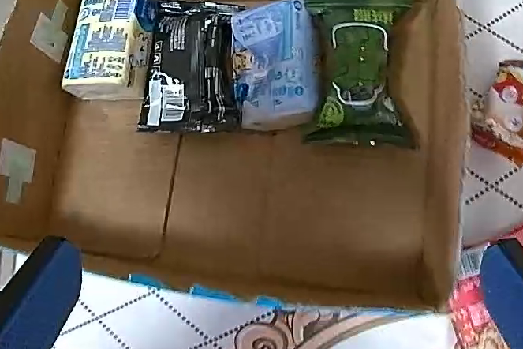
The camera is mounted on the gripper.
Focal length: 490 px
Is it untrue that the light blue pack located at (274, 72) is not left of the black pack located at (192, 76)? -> No.
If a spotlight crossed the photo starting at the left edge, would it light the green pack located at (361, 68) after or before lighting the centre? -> After.
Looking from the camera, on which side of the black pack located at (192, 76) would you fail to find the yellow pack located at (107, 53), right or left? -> Right.
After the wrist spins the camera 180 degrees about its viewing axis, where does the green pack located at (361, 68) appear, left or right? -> Left.
